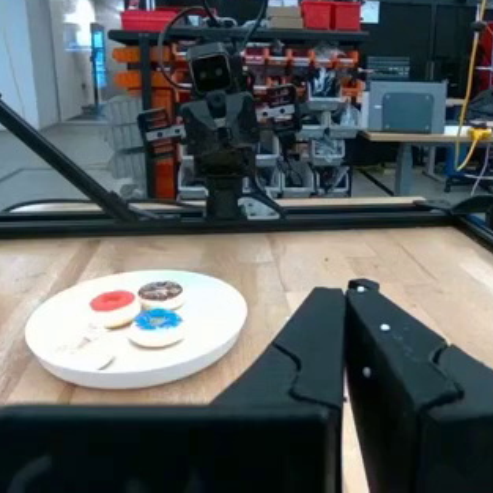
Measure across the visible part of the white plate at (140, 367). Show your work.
Real size: about 18.7 cm
Edge pixels: (25, 329), (240, 329)
Size in pixels = 240 - 25 = 215 px
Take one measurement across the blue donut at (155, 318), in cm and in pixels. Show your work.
Real size: about 4.3 cm
Edge pixels: (134, 319), (181, 319)
Size in pixels = 181 - 134 = 47 px
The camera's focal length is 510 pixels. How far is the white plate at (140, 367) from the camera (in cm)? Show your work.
Depth = focal length * real size / size in pixels = 510 * 18.7 / 215 = 44.4 cm
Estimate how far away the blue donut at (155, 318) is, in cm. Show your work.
Depth = focal length * real size / size in pixels = 510 * 4.3 / 47 = 46.7 cm
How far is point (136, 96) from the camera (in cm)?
261.3
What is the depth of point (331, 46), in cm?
228.9
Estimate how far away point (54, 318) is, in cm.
46.4
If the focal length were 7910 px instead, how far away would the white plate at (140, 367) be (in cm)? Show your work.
Depth = focal length * real size / size in pixels = 7910 * 18.7 / 215 = 688.0 cm
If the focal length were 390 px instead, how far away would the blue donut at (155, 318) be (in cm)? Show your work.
Depth = focal length * real size / size in pixels = 390 * 4.3 / 47 = 35.7 cm
